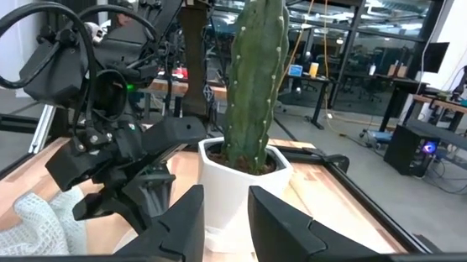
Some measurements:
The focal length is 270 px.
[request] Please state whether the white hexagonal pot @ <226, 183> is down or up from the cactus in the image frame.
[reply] down
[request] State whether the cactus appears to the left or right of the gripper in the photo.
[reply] right
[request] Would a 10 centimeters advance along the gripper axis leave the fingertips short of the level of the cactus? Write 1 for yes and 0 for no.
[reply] 1
